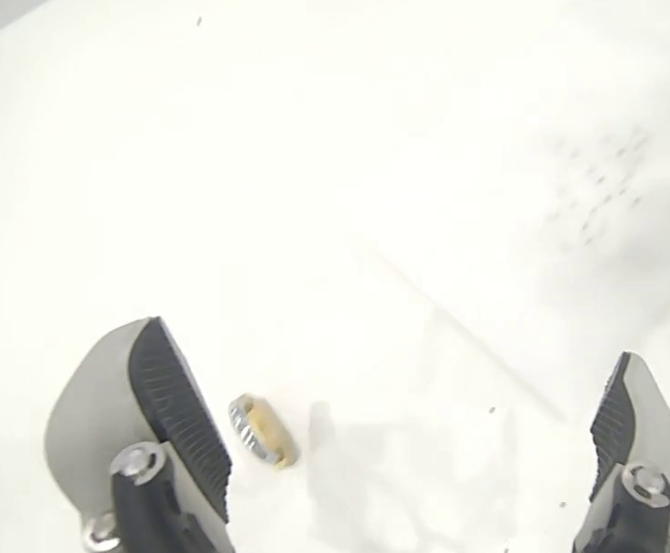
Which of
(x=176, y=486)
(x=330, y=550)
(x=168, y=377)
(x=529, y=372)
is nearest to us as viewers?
(x=176, y=486)

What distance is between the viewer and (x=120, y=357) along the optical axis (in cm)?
10.0

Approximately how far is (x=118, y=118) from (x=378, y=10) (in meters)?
0.206

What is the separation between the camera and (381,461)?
247 mm

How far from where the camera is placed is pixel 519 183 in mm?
297

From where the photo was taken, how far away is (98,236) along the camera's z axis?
0.306 metres

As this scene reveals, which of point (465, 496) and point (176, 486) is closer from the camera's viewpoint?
point (176, 486)

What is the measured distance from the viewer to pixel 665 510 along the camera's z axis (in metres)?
0.065

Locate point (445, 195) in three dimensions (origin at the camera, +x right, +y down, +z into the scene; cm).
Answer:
(7.5, -5.6, 29.8)

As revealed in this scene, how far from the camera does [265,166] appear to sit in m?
0.315

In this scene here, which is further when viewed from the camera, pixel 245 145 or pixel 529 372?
pixel 245 145

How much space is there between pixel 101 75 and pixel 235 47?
9.6 centimetres

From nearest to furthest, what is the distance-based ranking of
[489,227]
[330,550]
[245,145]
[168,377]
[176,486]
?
1. [176,486]
2. [168,377]
3. [330,550]
4. [489,227]
5. [245,145]

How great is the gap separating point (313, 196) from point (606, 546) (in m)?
0.269

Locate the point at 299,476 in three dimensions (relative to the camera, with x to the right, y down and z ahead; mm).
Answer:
(-22, 117, 248)

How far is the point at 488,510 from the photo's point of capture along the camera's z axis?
0.232 metres

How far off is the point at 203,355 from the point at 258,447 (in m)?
0.074

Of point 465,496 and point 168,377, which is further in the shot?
point 465,496

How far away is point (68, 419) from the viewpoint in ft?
0.301

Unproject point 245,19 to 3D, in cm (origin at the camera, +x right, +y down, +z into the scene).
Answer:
(-6.6, -19.0, 35.8)

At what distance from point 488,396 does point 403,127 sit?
19.5 centimetres

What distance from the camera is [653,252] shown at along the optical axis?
274 millimetres

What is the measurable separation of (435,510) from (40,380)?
25.0 cm
